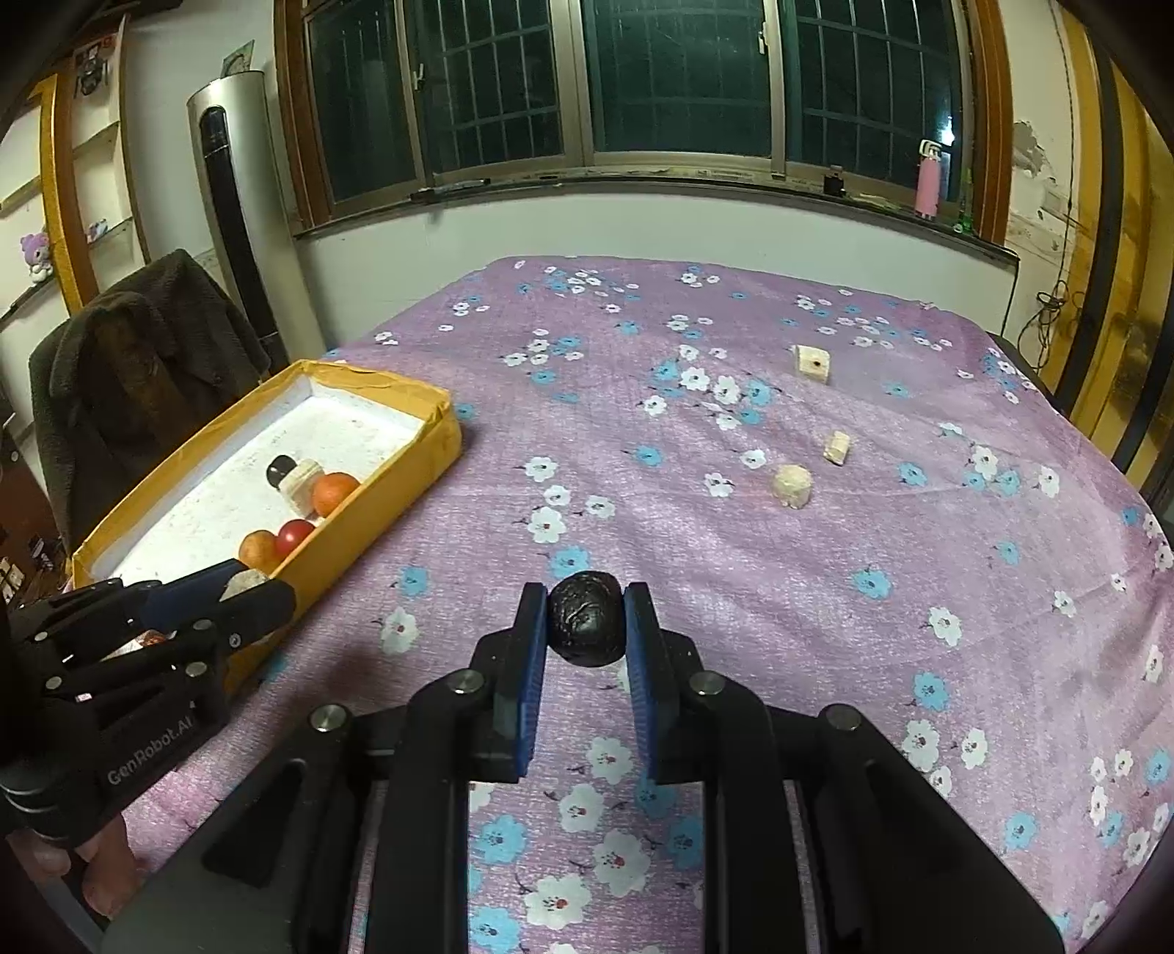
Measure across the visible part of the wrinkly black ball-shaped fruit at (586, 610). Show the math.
True span ≈ 2.5 cm
Opposite edges: (586, 571), (586, 666)
Apparent span = 666 - 571 = 95 px
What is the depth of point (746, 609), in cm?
19.4
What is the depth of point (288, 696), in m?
0.170
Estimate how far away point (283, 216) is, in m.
1.279
